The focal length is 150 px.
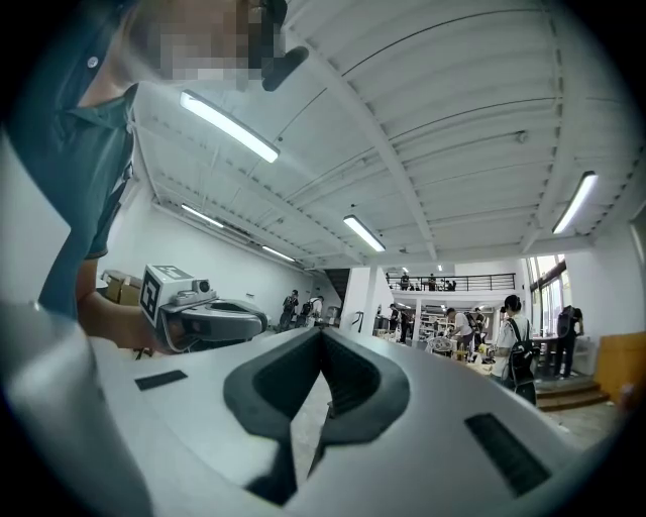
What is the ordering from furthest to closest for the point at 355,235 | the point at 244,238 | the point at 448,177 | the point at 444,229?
the point at 244,238
the point at 355,235
the point at 444,229
the point at 448,177

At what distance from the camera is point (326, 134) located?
1327 mm

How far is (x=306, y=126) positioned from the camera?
4.167 ft

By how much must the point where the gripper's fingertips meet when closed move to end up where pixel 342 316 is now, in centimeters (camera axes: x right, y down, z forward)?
(52.6, 172.9, 417.8)

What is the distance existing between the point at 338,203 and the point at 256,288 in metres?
3.85

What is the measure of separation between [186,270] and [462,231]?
672.4cm

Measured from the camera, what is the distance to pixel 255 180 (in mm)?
2191

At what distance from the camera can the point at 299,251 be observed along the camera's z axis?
4.56 metres

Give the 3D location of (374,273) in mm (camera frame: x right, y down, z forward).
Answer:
(1313, 454, 3885)

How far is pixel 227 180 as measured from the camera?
227.2 centimetres

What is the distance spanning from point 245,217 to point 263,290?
245.4cm

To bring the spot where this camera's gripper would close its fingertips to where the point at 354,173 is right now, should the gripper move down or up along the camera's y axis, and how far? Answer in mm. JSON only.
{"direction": "up", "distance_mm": 1073}

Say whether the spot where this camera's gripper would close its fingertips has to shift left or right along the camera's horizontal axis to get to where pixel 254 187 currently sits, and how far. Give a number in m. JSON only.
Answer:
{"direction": "left", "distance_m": 1.134}

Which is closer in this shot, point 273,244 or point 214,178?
point 214,178

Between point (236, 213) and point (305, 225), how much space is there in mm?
1889

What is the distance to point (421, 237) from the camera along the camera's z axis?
106.35 inches

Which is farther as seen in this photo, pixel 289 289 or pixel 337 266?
pixel 289 289

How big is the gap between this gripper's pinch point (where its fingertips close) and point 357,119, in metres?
1.47

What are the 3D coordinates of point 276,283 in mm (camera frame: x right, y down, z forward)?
(-1656, 928, 4993)

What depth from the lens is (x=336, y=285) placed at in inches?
201.88

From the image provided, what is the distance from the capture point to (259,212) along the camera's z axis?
316.0cm

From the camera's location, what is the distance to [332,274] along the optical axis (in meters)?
5.08

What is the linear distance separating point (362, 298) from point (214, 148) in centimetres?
503.9

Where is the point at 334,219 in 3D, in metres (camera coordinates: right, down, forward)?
(0.184, -0.692, 2.860)

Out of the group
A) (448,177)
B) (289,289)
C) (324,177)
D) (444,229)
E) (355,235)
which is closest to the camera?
(448,177)

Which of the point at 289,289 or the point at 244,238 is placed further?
the point at 289,289

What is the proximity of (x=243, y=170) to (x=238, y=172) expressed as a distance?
111 mm
